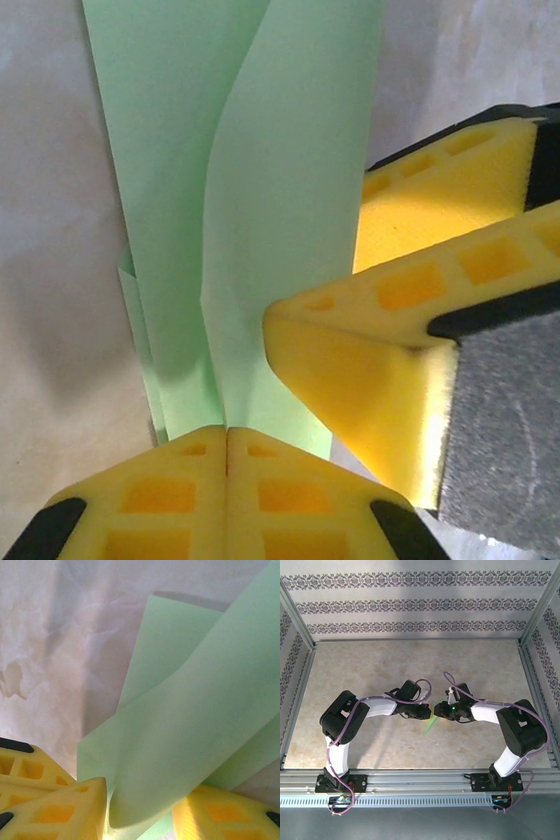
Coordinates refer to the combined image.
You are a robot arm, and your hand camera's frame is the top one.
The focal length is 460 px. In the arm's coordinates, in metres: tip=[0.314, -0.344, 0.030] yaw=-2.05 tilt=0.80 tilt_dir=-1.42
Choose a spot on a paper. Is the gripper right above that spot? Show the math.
Paper: pixel (243, 175)
Where the gripper would land: (192, 435)
Error right in the picture ≈ 0.009 m
Error up in the picture ≈ 0.059 m
Picture right, in the arm's axes = (cos(yaw), sin(yaw)) = (cos(-2.05), sin(-2.05)) = (-0.461, -0.887)
Picture up, in the arm's axes = (-sin(yaw), cos(yaw)) = (0.887, -0.461)
Move = error right * picture right + error up * picture up = 0.009 * (-0.461, -0.887) + 0.059 * (0.887, -0.461) = (0.048, -0.035) m
New position = tip + move = (0.314, -0.344) + (0.048, -0.035) = (0.362, -0.379) m
Length of the move = sqrt(0.048^2 + (-0.035)^2) = 0.059 m
Lined up (within 0.02 m)? 0.059 >= 0.02, so no
